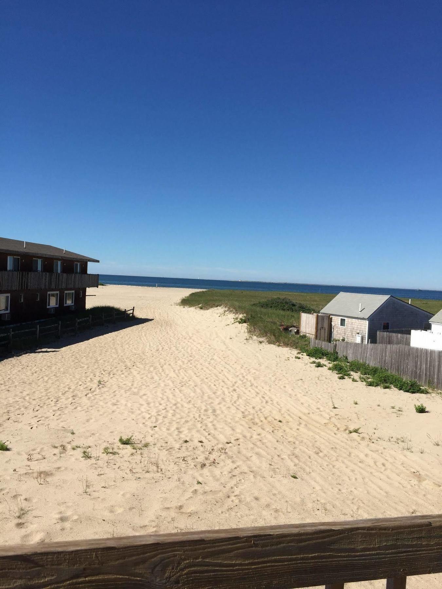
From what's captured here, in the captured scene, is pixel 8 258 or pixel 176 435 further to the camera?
pixel 8 258

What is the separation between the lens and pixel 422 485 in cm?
819

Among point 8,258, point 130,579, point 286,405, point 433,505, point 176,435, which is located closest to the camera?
point 130,579

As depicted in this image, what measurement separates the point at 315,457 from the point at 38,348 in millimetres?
17761

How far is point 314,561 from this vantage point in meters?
1.83

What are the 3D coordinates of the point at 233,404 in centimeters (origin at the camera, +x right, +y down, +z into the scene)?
(48, 410, 1361)

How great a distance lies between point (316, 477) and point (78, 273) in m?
30.9

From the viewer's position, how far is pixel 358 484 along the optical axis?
8109 millimetres

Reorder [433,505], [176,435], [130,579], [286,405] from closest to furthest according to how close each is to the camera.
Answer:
1. [130,579]
2. [433,505]
3. [176,435]
4. [286,405]

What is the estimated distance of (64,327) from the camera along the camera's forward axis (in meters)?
26.7

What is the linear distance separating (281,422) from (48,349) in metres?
14.9

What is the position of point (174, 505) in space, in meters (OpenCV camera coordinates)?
(-0.85, 3.90, 6.77)

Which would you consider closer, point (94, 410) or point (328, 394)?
point (94, 410)

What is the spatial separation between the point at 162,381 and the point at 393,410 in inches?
371

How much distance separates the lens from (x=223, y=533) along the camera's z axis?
68.1 inches

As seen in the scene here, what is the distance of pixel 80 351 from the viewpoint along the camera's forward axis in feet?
70.0

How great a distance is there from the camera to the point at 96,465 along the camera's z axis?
8188 millimetres

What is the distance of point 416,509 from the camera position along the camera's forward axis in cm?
710

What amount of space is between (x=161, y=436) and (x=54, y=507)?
162 inches

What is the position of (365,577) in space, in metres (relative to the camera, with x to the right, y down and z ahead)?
(0.74, 1.45, 1.88)

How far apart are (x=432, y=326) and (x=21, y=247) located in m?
29.0

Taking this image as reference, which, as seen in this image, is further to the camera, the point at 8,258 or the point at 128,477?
the point at 8,258

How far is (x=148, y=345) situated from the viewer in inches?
971
